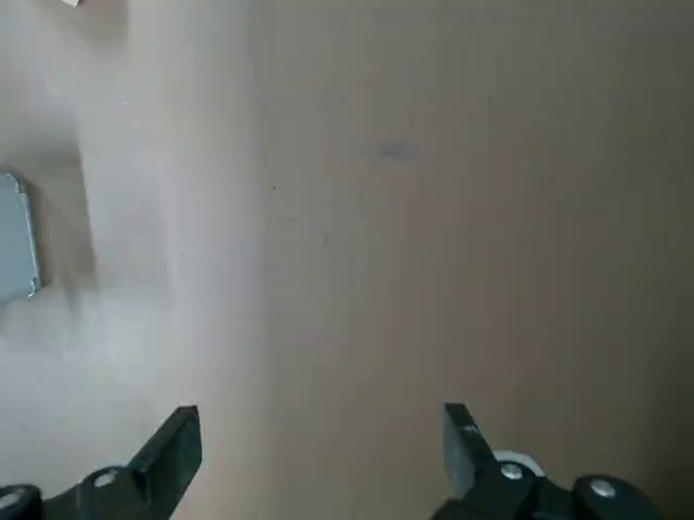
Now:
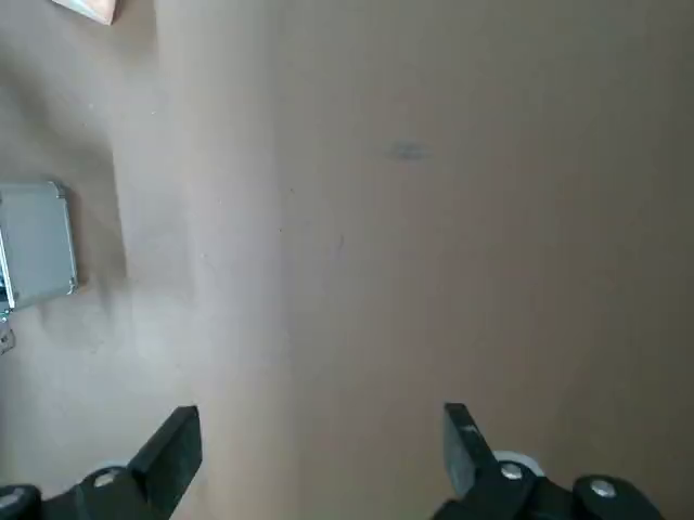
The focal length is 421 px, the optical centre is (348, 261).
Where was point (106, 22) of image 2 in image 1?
[72, 2]
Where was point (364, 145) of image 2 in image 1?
[348, 145]
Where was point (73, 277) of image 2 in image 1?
[35, 278]
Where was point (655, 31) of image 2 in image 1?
[626, 44]
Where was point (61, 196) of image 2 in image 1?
[21, 191]
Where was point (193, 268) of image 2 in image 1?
[168, 268]
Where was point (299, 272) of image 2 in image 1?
[280, 272]
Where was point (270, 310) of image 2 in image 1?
[249, 311]
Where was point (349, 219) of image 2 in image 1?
[331, 219]
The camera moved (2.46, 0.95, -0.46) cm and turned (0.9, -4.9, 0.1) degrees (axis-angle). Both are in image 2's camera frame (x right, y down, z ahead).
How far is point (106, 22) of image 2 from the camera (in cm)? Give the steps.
In image 1: (72, 2)
Lens distortion: small
Corrected for the turn = (72, 2) rotated by (-0.9, 4.9, -0.1) degrees = (123, 24)
Disparity in x = 123 − 106 = 17 px
Pixels from centre = 123 − 348 = -225 px
Depth = (focal length × move right − pixels from centre × move ahead) / disparity = (421 × 2.46 − (-225) × (-0.46)) / 17 = (1035.66 − 103.5) / 17 = 932.16 / 17 = 54.8 cm
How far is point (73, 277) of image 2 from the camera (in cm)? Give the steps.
In image 1: (35, 278)
Lens distortion: small
Corrected for the turn = (35, 278) rotated by (-0.9, 4.9, -0.1) degrees = (88, 284)
Disparity in x = 88 − 73 = 15 px
Pixels from centre = 88 − 348 = -260 px
Depth = (focal length × move right − pixels from centre × move ahead) / disparity = (421 × 2.46 − (-260) × (-0.46)) / 15 = (1035.66 − 119.6) / 15 = 916.06 / 15 = 61.1 cm
